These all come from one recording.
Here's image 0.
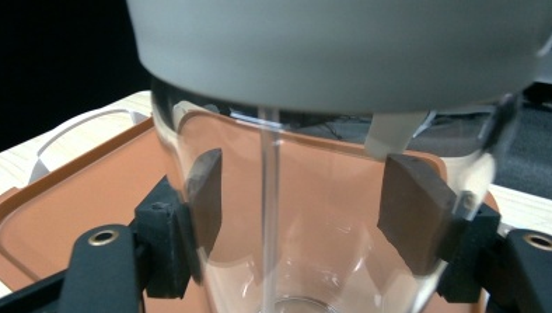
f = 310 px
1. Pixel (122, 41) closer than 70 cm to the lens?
no
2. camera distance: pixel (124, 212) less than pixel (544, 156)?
yes
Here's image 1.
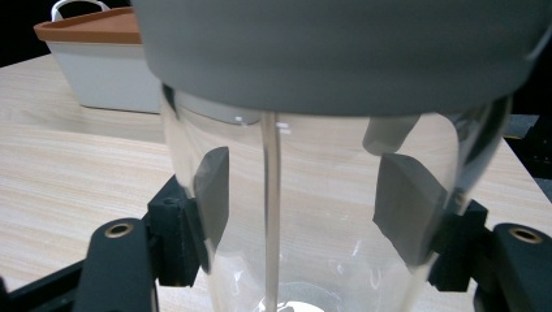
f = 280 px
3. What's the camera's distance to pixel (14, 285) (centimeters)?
16.4 cm
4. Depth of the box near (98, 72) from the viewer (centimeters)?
32.7 cm
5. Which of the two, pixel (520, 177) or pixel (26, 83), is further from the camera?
pixel (26, 83)
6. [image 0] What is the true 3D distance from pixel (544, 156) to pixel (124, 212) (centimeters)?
175.1 cm
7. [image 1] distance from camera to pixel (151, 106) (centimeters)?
34.0 cm
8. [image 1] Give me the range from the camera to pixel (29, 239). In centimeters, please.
19.1 cm
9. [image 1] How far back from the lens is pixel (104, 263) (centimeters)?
5.6 cm
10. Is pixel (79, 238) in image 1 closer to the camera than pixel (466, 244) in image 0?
no
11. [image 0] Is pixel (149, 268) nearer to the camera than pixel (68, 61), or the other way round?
pixel (149, 268)
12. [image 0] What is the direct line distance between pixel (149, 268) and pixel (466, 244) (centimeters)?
7.6 cm
